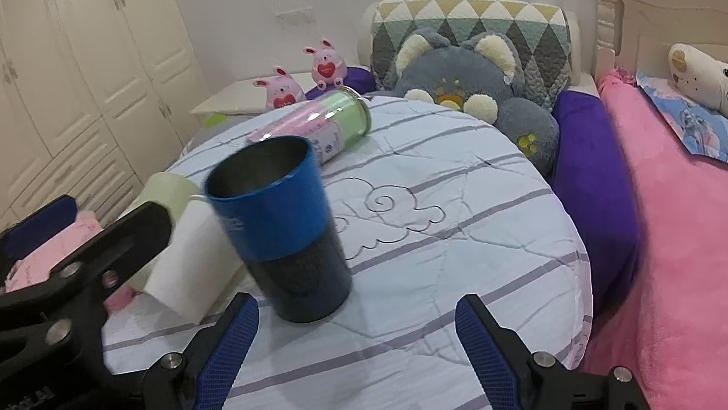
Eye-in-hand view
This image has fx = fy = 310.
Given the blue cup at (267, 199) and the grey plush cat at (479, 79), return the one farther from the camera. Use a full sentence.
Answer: Seen from the camera, of the blue cup at (267, 199) and the grey plush cat at (479, 79) the further one is the grey plush cat.
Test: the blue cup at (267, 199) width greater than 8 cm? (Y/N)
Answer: N
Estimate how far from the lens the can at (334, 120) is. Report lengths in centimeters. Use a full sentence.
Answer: The distance between the lens and the can at (334, 120) is 31.3 cm.
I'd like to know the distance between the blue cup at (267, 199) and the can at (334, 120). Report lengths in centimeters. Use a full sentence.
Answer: Taking depth into account, the blue cup at (267, 199) and the can at (334, 120) are 19.9 cm apart.
